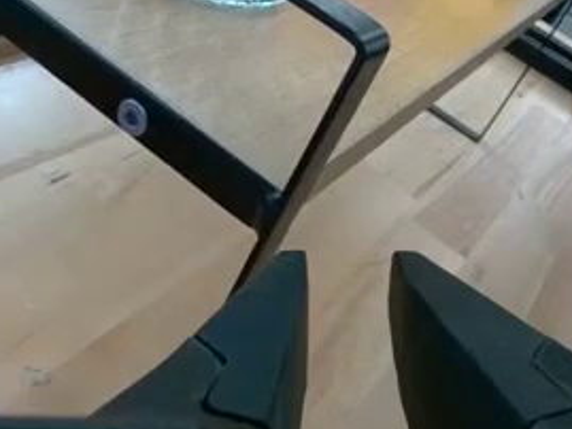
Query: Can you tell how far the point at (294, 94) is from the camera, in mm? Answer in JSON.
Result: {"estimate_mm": 152}
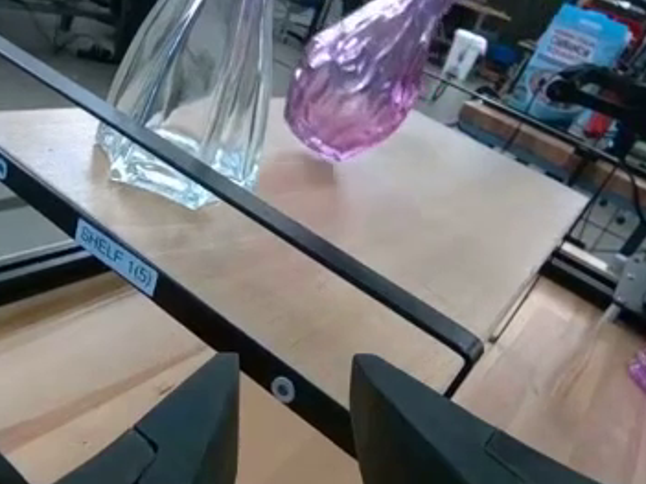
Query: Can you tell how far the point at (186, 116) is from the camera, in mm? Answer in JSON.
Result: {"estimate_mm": 211}
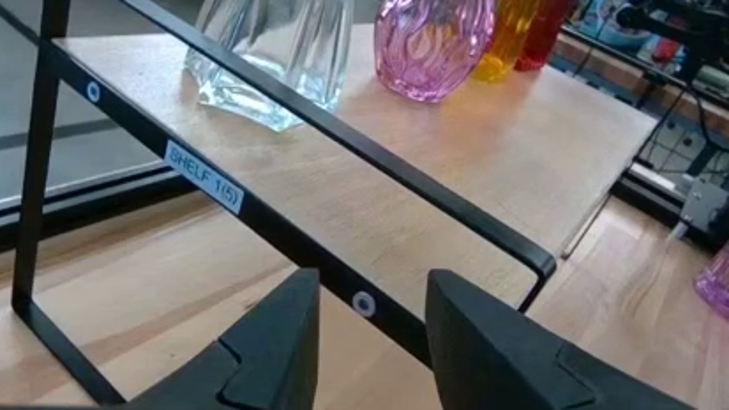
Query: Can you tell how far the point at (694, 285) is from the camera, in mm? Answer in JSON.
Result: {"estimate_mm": 593}
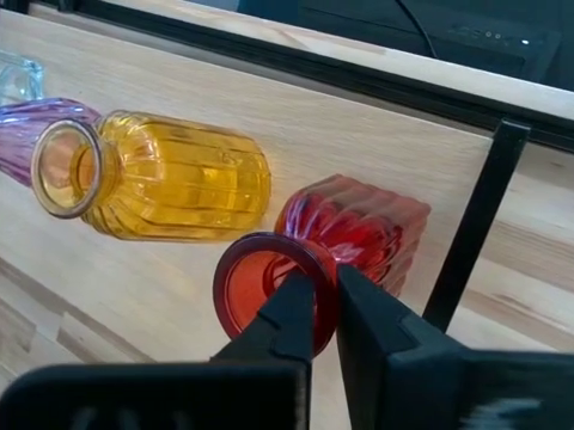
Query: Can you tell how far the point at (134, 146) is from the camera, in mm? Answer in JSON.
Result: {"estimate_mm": 147}
